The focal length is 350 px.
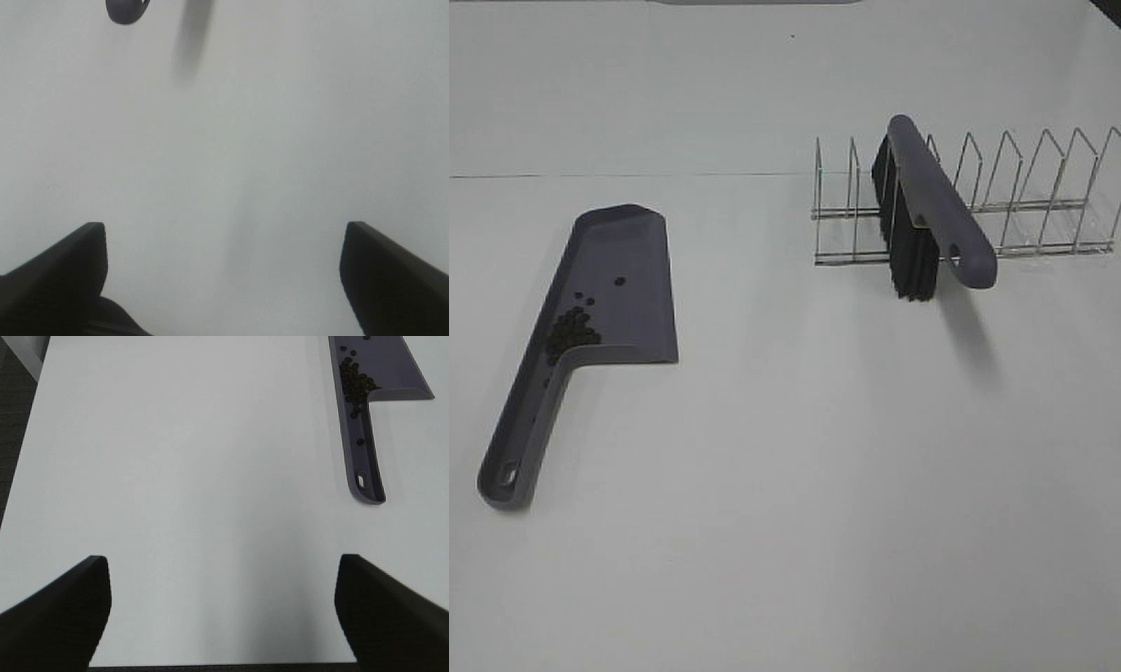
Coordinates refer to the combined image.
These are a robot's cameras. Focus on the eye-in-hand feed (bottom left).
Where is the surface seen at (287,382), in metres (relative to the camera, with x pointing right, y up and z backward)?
(0.083, 0.136, -0.445)

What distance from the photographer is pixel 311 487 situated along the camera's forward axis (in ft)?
1.274

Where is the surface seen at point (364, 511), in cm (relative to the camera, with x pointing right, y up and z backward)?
(15.3, -2.4, -37.6)

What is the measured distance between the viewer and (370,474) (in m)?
0.390

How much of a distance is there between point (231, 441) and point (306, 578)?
0.178m

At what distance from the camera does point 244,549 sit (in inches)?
14.27

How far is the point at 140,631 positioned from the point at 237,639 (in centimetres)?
9.2

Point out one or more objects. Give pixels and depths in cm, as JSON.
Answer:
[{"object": "coffee bean", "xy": [356, 381], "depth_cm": 44.2}, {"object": "dustpan", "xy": [365, 412], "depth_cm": 41.6}]

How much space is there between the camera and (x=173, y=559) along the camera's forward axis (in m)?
0.361

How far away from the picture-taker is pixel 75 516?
382mm

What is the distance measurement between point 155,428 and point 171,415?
2.5 cm

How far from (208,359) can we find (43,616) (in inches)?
17.08

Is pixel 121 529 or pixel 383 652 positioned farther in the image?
pixel 121 529

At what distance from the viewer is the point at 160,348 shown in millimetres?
473

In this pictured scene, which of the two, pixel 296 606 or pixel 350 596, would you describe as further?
pixel 296 606

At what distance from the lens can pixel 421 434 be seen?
0.411 m

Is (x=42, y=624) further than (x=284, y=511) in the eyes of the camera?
No

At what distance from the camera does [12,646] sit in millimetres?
67
